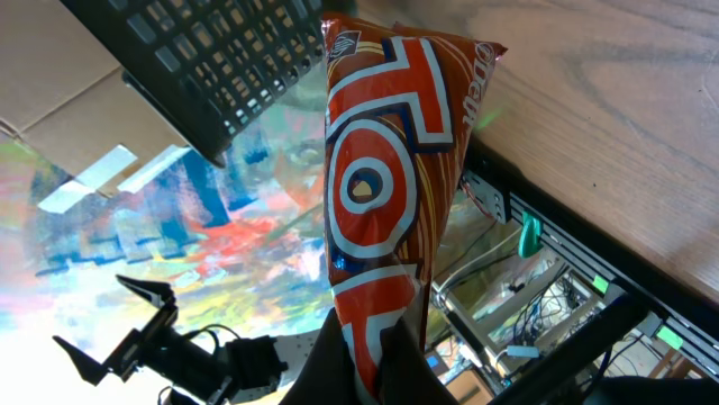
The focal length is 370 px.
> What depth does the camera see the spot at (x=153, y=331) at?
Looks like 47.2 cm.
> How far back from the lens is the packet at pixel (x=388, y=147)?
I'd estimate 7.6 cm.
